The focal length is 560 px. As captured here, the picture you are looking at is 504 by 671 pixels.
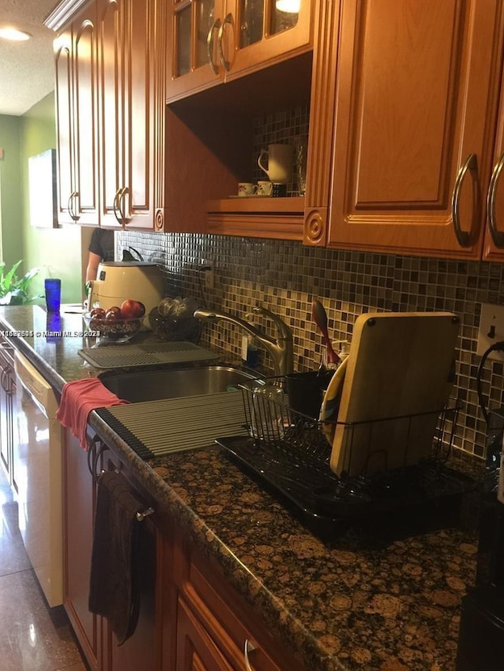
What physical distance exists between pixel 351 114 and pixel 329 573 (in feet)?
2.61

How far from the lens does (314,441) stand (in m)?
1.09

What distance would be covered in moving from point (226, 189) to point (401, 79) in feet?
3.40

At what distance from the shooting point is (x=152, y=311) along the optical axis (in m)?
2.29

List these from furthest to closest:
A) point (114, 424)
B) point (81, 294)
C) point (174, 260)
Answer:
point (81, 294)
point (174, 260)
point (114, 424)

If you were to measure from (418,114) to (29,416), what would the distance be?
1.70m

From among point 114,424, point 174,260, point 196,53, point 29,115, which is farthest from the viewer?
point 29,115

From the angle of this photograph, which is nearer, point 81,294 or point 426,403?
point 426,403

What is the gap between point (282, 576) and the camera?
2.59 ft

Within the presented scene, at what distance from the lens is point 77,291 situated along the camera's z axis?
13.8 ft

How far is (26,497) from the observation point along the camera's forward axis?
2173 mm

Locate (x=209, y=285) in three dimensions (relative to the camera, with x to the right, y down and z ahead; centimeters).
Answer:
(-17, -20, 222)

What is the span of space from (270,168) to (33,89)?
3465mm

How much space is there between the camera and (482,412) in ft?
3.74

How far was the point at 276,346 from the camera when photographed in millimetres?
1592

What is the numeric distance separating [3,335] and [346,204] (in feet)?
6.44

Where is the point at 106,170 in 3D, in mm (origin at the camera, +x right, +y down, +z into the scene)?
(-594, -671, 2273)

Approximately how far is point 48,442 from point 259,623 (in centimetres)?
121

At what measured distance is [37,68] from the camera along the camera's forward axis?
11.9 feet

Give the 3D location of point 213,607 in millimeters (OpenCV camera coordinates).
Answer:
(-65, 457, 938)

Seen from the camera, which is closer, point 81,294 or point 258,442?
point 258,442

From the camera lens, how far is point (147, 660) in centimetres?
123

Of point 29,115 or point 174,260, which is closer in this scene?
point 174,260
